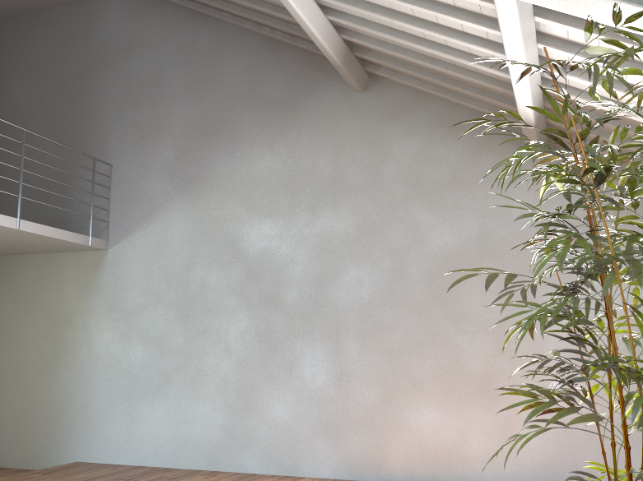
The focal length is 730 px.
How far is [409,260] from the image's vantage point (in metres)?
7.54

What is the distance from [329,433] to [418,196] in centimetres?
262

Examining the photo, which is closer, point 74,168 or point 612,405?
point 612,405

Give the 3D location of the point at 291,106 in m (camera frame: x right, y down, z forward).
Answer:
(-0.34, -1.51, 8.24)

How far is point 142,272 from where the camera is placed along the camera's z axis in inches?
336

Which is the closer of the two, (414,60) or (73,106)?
(414,60)

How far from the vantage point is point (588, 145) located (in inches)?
97.8

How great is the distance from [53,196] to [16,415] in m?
2.74

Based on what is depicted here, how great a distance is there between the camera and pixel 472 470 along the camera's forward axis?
7040mm

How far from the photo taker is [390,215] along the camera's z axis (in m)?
7.68

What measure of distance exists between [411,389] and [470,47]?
3.42 metres

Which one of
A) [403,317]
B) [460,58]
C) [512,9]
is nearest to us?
[512,9]

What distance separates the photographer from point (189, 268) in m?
8.34

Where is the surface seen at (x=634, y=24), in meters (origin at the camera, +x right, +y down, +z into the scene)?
(1.26, -0.87, 2.99)

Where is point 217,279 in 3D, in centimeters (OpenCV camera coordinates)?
(-117, 45, 821)

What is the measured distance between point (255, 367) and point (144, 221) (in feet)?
7.36

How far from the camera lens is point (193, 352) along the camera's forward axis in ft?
26.8

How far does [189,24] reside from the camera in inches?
348

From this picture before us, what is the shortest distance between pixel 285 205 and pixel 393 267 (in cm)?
142

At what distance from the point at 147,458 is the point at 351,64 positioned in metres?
4.86

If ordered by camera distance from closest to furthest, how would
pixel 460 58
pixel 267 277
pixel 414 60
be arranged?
pixel 460 58
pixel 414 60
pixel 267 277

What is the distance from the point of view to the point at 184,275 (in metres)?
8.35

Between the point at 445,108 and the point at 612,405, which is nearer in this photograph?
the point at 612,405
